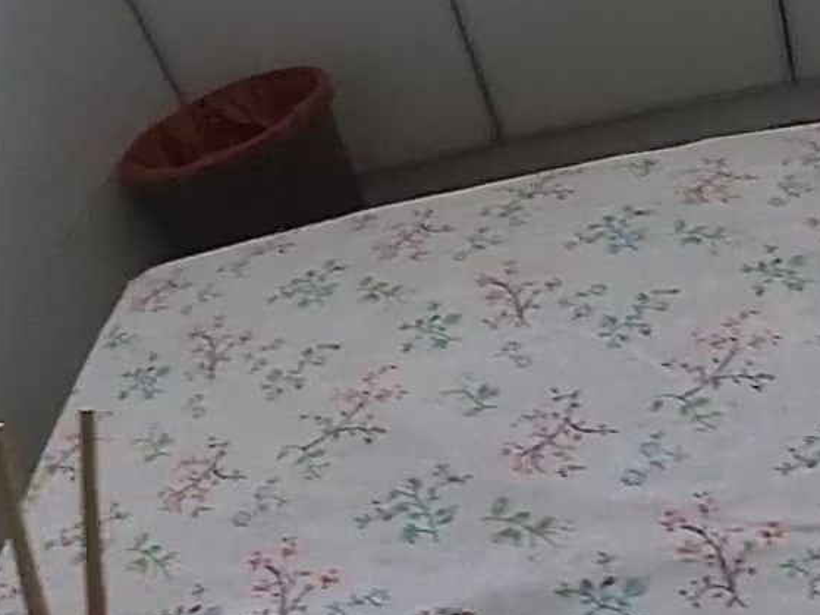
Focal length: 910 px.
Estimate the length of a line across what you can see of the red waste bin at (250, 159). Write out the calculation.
Real size ≈ 24.2 cm
Edge pixels: (127, 189), (340, 133)
Size in pixels = √((340 - 127)² + (189 - 133)²) = 220 px
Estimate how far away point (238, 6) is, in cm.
105.6
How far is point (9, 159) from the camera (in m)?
0.833
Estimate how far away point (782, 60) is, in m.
0.992
